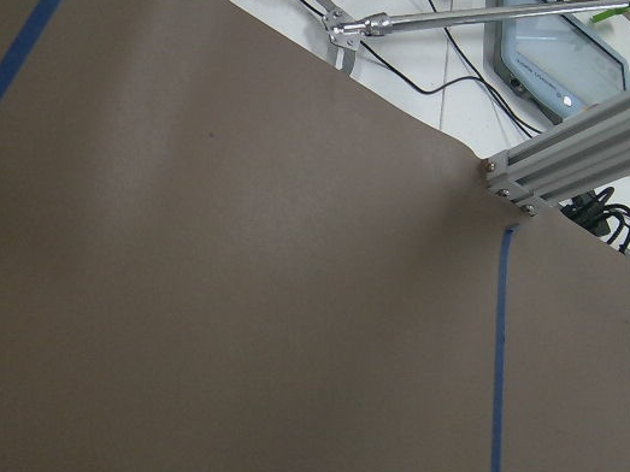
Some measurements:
which of the surface at 234,208 and the aluminium post located at 576,147 does the camera see from farther away
The aluminium post located at 576,147
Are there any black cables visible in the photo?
Yes, there are
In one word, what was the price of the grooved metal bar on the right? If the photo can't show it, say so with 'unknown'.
Unknown
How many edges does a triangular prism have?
Nine edges
Need to know the nearer one: the surface at 123,247 or the surface at 565,223.
The surface at 123,247
What's the camera's distance to the surface at 489,146?
Around 72.3 centimetres
Need depth of the surface at 263,70 from the camera.
Around 40.2 centimetres
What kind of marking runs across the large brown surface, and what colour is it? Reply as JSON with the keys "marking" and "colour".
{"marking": "stripes", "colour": "blue"}
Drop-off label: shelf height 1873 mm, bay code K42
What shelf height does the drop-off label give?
1873 mm
